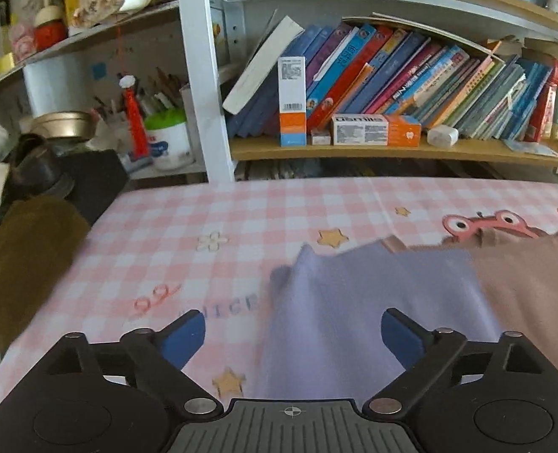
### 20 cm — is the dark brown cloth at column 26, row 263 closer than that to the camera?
no

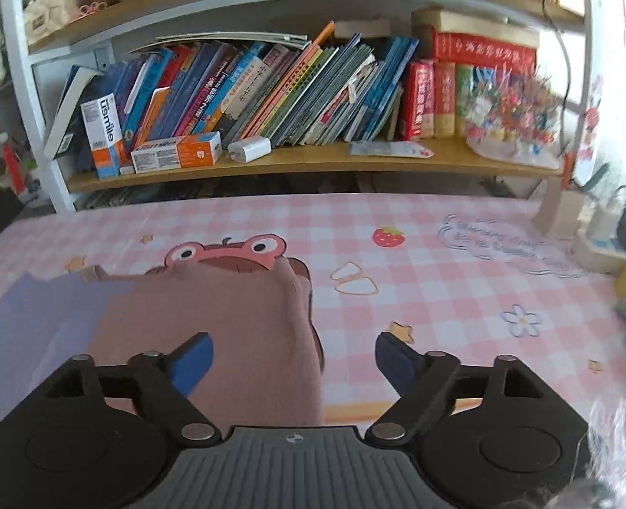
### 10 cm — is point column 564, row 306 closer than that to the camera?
no

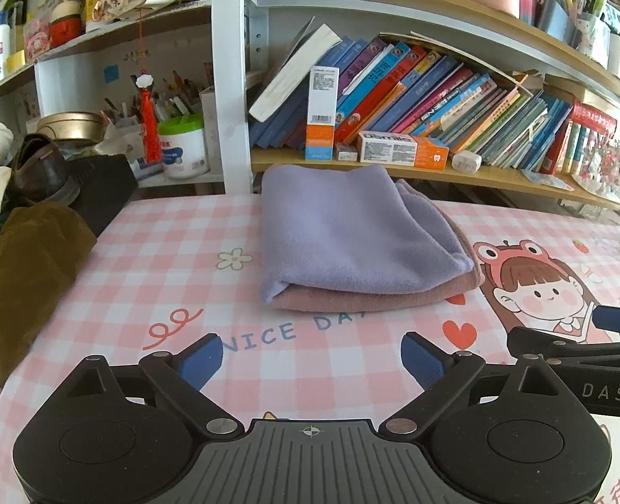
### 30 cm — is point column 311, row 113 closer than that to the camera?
no

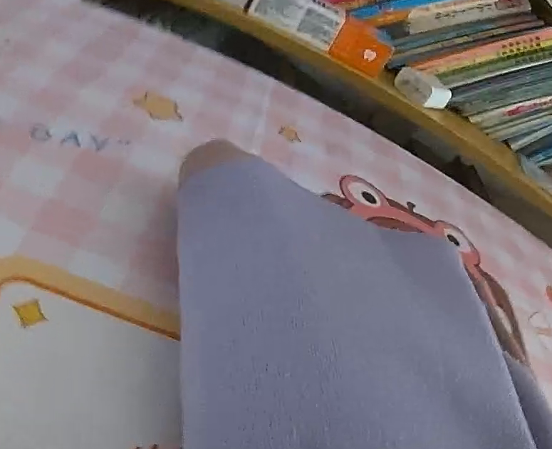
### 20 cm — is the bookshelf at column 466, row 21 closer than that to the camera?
no

